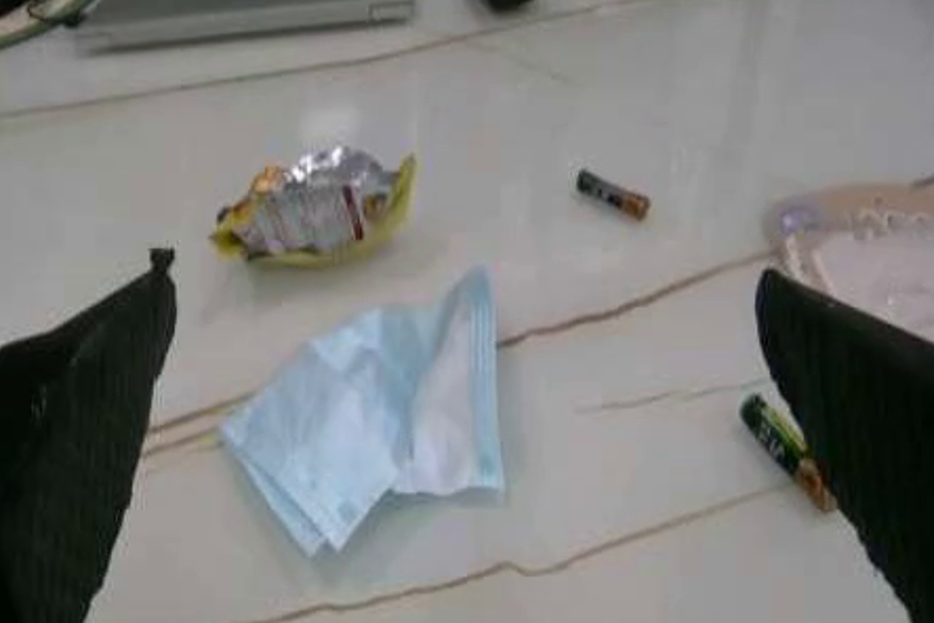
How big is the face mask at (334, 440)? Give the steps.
Real size ~ 11.7 cm
Endpoints: (246, 476), (498, 376)
Size in the image = sqrt((498 - 246)**2 + (476 - 376)**2) = 271 px
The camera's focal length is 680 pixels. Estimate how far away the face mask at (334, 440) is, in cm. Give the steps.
Depth = focal length * real size / size in the image = 680 * 11.7 / 271 = 29.4 cm
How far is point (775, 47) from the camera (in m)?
0.51
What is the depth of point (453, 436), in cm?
30.1
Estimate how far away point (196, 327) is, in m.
0.37
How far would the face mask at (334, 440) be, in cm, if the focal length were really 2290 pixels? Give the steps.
Depth = focal length * real size / size in the image = 2290 * 11.7 / 271 = 98.9 cm
